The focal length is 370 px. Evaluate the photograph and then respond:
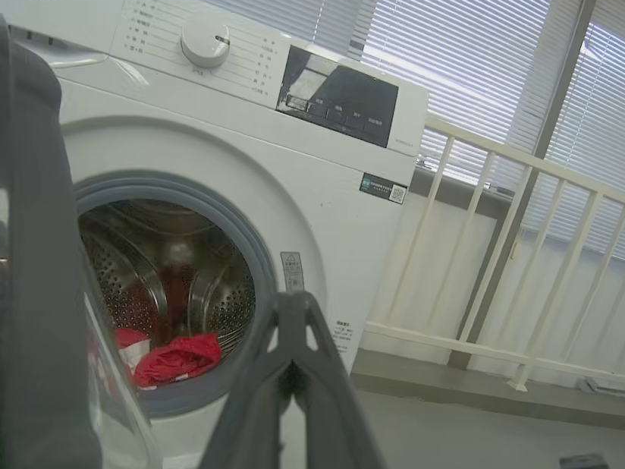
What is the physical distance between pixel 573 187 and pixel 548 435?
1022 millimetres

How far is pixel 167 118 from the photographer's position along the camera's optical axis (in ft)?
1.399

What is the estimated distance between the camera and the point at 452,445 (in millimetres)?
1198

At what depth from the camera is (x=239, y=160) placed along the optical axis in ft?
1.521

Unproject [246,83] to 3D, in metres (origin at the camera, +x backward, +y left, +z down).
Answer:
(-0.438, 0.076, -0.174)

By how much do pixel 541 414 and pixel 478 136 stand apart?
120.0 cm

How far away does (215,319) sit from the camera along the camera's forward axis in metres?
0.559

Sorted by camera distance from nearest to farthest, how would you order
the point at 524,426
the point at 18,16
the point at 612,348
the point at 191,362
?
the point at 18,16 → the point at 191,362 → the point at 524,426 → the point at 612,348

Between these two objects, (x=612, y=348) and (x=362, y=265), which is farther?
(x=612, y=348)

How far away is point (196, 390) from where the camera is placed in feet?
1.712

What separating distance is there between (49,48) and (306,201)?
1.091ft

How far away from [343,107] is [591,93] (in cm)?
169.4

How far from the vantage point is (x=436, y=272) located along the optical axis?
5.368 ft

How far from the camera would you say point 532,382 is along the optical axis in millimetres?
1751

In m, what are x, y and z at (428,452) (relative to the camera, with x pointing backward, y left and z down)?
(-1.120, -0.370, 0.693)

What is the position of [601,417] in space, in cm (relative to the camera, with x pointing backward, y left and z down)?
(-158.5, -128.9, 81.2)

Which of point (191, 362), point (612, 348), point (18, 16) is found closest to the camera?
point (18, 16)

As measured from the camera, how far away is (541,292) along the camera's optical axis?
170.1 centimetres

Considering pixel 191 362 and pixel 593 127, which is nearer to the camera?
pixel 191 362

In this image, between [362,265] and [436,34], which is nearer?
[362,265]

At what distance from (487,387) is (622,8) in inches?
67.08

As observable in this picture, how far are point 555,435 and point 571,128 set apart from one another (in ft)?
4.197

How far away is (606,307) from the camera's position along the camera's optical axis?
172.6 centimetres
